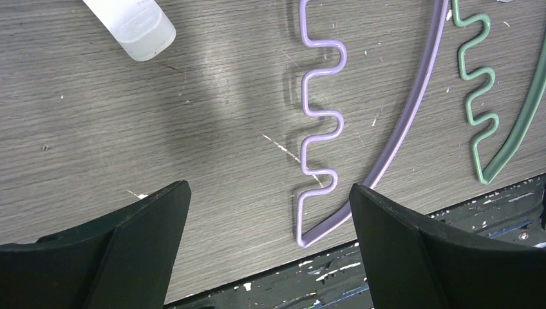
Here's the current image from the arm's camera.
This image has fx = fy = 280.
The remaining forward travel before the fingers are even with the lavender wavy bar located at x=340, y=217 is 3.8 centimeters.
Compared with the fingertips, the lavender wavy bar located at x=340, y=217 sits off to the side by 6.4 centimeters right.
